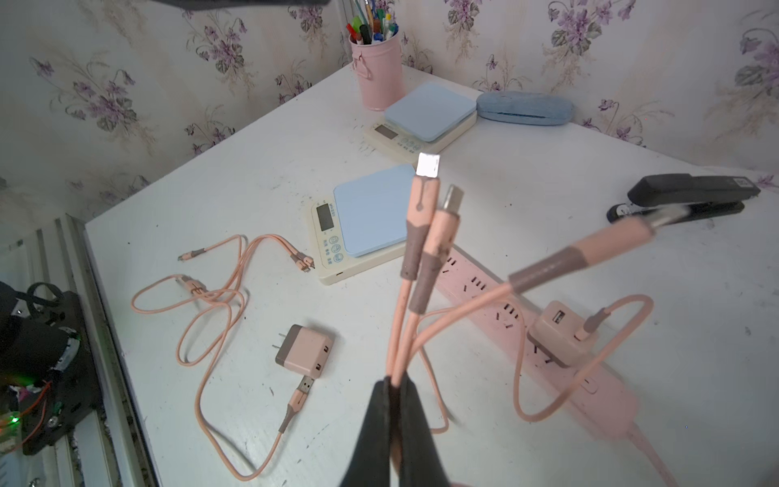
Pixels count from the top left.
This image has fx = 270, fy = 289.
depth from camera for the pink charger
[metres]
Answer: 0.222 m.
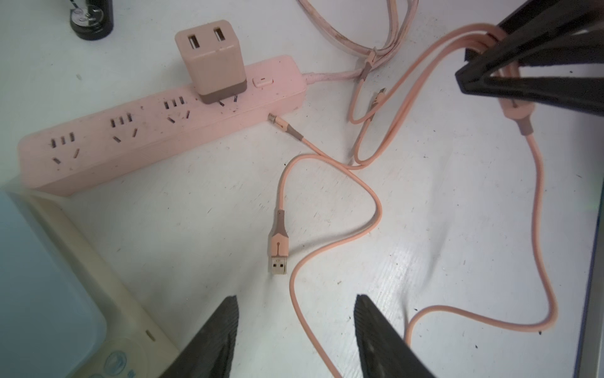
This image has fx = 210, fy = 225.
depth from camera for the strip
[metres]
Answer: 0.171 m.
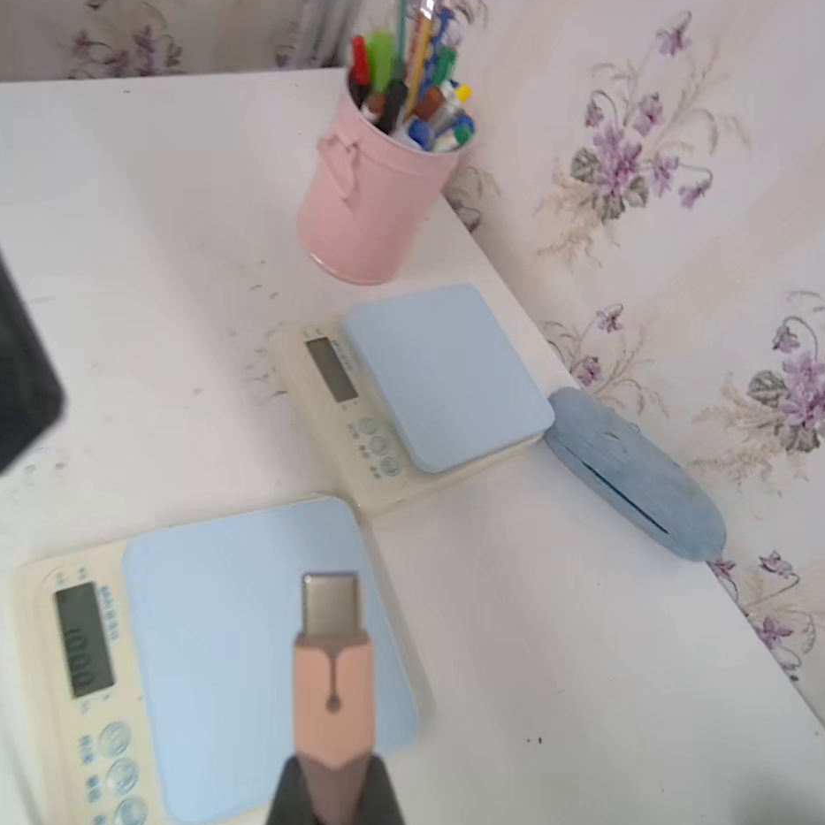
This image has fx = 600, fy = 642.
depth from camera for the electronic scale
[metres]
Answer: 0.274 m.
